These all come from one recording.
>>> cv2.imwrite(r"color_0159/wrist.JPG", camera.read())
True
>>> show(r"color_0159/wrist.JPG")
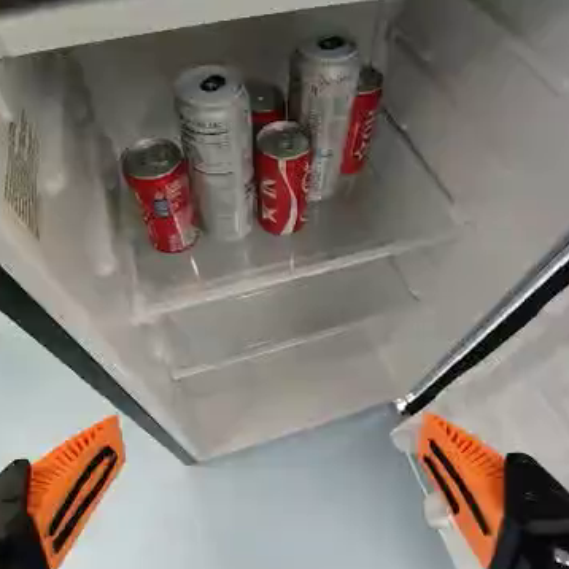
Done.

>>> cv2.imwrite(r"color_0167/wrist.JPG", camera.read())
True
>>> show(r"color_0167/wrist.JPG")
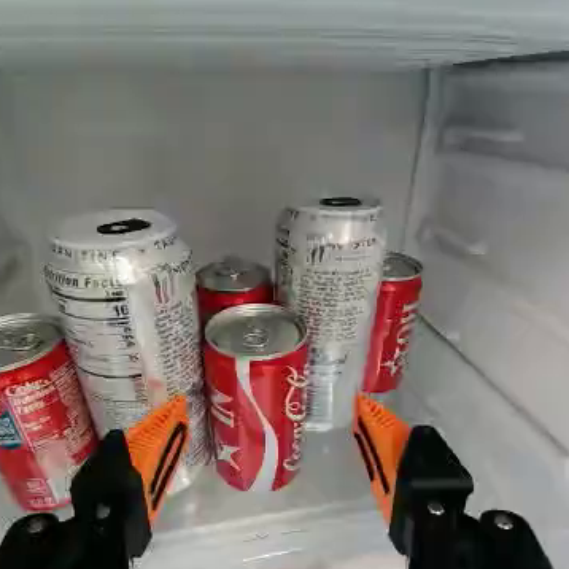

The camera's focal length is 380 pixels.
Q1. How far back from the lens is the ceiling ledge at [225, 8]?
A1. 0.096 metres.

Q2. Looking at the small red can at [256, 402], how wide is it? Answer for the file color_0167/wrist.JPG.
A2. 0.052 metres.

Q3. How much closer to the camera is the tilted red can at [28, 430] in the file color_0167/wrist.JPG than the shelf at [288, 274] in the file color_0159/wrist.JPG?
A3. 0.225 metres.

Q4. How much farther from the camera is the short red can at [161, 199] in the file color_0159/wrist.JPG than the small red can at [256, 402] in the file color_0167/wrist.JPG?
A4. 0.164 metres.

